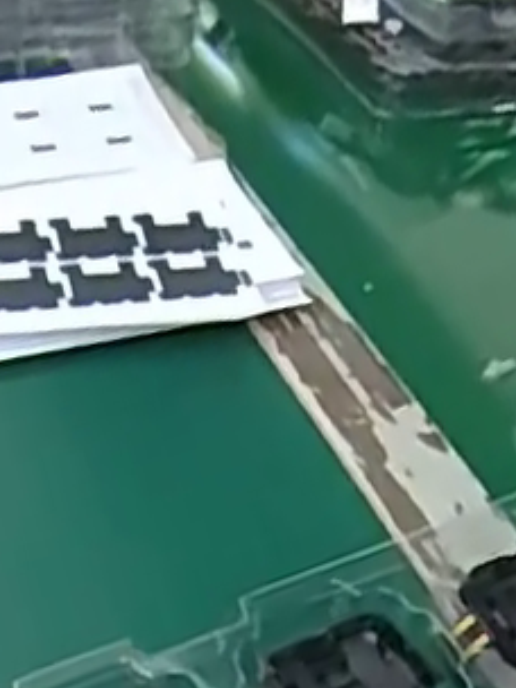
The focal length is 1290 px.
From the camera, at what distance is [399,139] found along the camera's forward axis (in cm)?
67.9

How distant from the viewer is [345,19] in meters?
0.697

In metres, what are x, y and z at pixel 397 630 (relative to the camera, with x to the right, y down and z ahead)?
(0.038, 0.078, 0.348)

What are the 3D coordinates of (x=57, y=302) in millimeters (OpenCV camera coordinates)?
(-72, -15, 467)

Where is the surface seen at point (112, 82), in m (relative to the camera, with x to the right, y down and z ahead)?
(-0.068, -0.121, 0.609)

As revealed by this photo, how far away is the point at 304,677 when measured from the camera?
338 millimetres

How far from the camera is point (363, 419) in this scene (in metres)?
0.449

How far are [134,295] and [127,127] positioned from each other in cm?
13.0

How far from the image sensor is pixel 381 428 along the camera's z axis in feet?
1.469

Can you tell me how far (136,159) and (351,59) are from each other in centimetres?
19.7

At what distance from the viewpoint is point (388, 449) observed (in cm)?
44.0

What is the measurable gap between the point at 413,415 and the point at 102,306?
0.384 ft

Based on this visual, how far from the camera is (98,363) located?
17.98 inches

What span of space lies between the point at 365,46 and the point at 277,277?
0.235 metres

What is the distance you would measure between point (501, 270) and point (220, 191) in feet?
0.978

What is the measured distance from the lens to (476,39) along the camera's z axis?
2.140 ft

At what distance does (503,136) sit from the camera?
697mm
